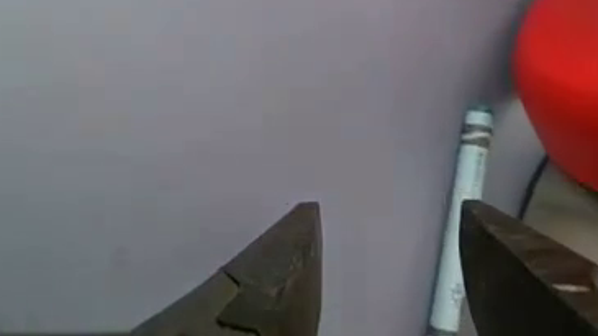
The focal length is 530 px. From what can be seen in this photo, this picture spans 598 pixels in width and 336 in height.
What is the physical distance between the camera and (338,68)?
0.140 meters

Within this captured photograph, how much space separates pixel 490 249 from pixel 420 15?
0.089 meters

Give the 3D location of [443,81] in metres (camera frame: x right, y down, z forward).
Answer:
(0.044, -0.026, 0.158)

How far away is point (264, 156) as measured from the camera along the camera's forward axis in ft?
0.429

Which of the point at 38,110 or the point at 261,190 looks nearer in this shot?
the point at 38,110

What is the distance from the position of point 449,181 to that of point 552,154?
36 millimetres

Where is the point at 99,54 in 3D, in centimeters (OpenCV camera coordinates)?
(-4.1, -2.3, 11.2)

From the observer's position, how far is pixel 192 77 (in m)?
0.122

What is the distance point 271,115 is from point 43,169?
51 mm

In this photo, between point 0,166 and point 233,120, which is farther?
point 233,120

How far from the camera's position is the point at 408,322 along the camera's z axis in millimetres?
155

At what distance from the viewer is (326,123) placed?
0.139 m

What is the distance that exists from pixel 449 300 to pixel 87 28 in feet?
0.400

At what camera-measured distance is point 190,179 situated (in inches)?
4.81

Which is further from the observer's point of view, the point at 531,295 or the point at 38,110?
the point at 38,110

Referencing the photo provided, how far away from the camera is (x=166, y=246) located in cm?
12.0

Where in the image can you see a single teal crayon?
(451,267)

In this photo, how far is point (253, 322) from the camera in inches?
2.48
